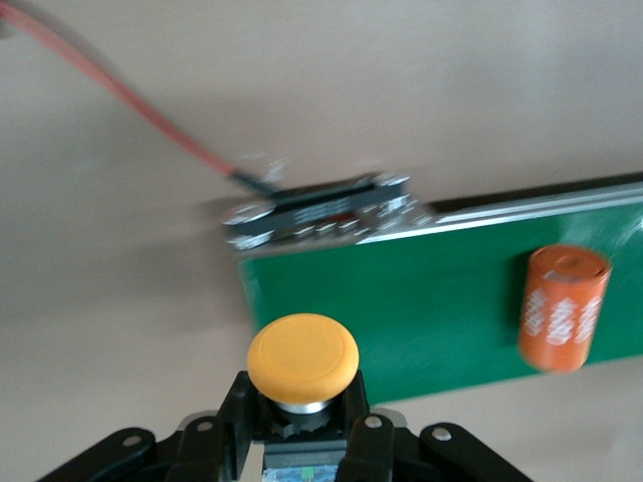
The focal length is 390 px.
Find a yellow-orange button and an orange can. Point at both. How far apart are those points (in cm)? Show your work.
Yellow-orange button: at (302, 356), depth ≈ 13.3 cm
Orange can: at (568, 276), depth ≈ 25.5 cm
Offset across the image ≈ 16.9 cm
Depth offset = 25.5 - 13.3 = 12.2 cm
Distance = sqrt(offset across the image^2 + depth offset^2) = sqrt(16.9^2 + 12.2^2) = 20.8 cm
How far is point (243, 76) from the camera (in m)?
0.26
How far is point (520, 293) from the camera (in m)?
0.28
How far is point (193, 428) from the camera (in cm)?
11.6
